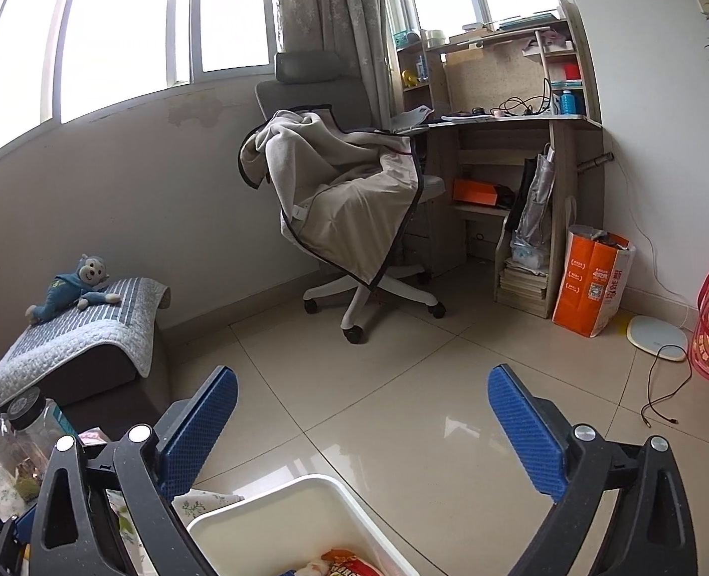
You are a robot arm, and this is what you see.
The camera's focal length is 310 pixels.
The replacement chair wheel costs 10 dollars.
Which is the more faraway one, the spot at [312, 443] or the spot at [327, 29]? Looks like the spot at [327, 29].
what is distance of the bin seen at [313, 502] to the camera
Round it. Around 0.32m.
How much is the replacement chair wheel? 10 dollars.
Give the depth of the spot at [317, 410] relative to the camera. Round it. The spot at [317, 410] sits about 0.78m away.
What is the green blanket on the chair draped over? The blanket is beige, not green; it's draped over the office chair.
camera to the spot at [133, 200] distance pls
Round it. I'd say 0.94m.
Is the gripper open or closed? The gripper is open, with its two jaws wide apart.
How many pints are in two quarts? There are four pints in two quarts.
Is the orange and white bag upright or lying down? It's upright.
